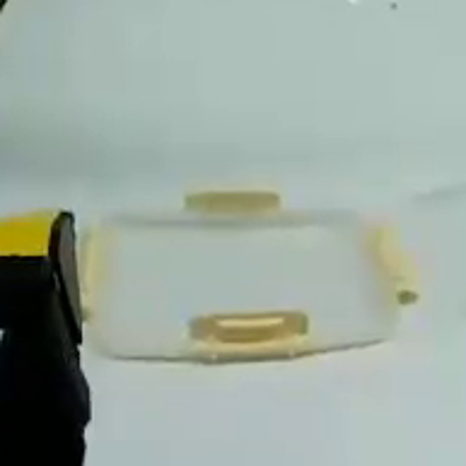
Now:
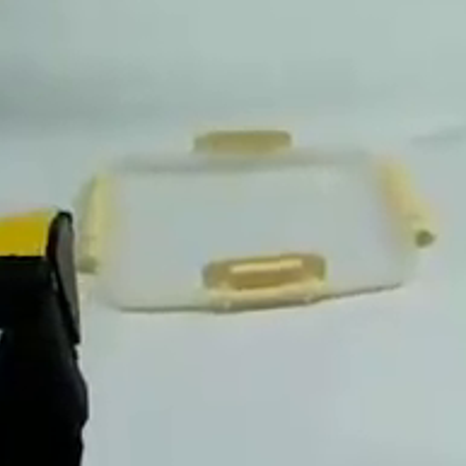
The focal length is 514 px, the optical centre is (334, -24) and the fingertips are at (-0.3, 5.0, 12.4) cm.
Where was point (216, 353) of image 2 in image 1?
[204, 401]
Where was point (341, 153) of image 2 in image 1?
[329, 214]
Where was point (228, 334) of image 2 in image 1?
[215, 384]
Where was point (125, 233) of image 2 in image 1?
[116, 285]
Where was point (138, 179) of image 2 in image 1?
[131, 234]
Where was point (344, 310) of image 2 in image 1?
[328, 364]
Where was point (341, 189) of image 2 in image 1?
[328, 249]
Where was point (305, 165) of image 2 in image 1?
[293, 225]
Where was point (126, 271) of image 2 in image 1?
[117, 322]
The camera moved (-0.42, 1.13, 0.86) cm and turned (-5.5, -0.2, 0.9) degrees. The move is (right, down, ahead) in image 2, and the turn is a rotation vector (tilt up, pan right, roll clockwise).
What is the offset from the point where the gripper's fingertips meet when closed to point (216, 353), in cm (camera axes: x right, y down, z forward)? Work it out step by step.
Same point in image 1: (204, 401)
Lens distortion: too large to triangulate
Estimated depth ~ 19.1 cm
Right of the camera ~ -5.7 cm
Down from the camera ~ 18.0 cm
From the fingertips = (right, down, depth) - fingertips = (-5.7, 18.0, 19.1) - (-0.3, 5.0, 12.4) = (-5.4, 13.0, 6.7) cm
Is that point where the fingertips would close? no
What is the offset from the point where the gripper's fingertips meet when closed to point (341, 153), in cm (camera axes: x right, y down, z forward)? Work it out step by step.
Same point in image 1: (329, 214)
Lens distortion: too large to triangulate
Estimated depth ~ 33.0 cm
Right of the camera ~ 0.5 cm
Down from the camera ~ 11.9 cm
From the fingertips = (right, down, depth) - fingertips = (0.5, 11.9, 33.0) - (-0.3, 5.0, 12.4) = (0.8, 6.9, 20.6) cm
Is that point where the fingertips would close? no
